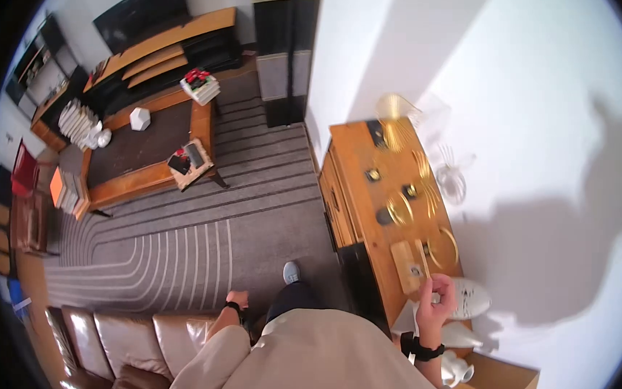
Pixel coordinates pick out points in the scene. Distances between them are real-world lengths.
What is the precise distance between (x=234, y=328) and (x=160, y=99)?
1721 mm

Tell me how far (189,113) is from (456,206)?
164.7 cm

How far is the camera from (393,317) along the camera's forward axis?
70.6 centimetres

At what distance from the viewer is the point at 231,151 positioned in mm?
1665

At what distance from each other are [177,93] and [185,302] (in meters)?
1.563

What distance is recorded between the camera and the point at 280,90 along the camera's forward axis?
52.83 inches

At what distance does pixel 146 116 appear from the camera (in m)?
1.146

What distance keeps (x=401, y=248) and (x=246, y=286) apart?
1.159 meters

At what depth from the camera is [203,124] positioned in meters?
1.279

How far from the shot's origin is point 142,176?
1.095 m

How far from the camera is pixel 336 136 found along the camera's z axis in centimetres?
92.7

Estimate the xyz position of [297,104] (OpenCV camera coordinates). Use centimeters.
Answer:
(-10.6, -68.6, 160.0)

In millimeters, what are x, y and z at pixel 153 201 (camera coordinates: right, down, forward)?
(-1198, 54, 1385)

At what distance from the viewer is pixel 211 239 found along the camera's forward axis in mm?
1526

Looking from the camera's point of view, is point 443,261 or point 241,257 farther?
point 241,257

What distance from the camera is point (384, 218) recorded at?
0.788m

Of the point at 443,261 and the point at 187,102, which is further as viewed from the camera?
the point at 187,102

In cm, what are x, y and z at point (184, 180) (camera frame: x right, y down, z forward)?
(-73.1, -7.7, 113.3)

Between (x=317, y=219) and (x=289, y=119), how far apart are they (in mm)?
836

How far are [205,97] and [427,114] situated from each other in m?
1.318
